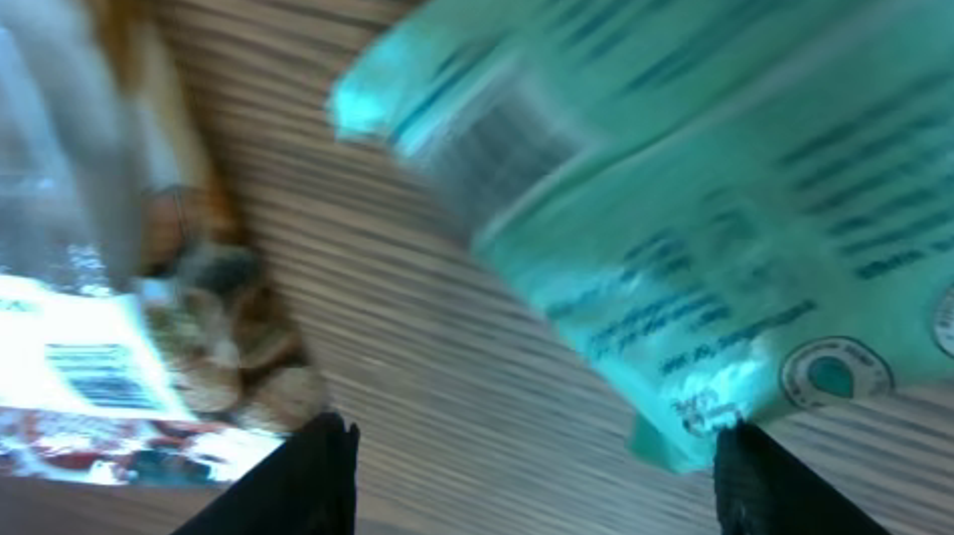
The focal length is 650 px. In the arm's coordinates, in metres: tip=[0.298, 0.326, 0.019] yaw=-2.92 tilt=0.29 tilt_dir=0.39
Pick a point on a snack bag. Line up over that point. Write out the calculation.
Snack bag: pixel (113, 373)
Where the gripper would land: (593, 346)
Error right in the picture ≈ -0.081 m
Error up in the picture ≈ -0.005 m
Picture right, in the arm's axes = (cos(yaw), sin(yaw)) = (cos(-2.92), sin(-2.92)) = (-0.976, -0.220)
Picture up, in the arm's axes = (-sin(yaw), cos(yaw)) = (0.220, -0.976)
Move = error right × picture right + error up × picture up = -0.081 × (-0.976, -0.220) + (-0.005) × (0.220, -0.976) = (0.078, 0.023) m
Goal = tip + move = (0.298, 0.326) + (0.078, 0.023) = (0.376, 0.349) m
Length of the move = √(0.078² + 0.023²) = 0.081 m
Lined up before the move (within 0.02 m)? 0.081 ≥ 0.02, so no
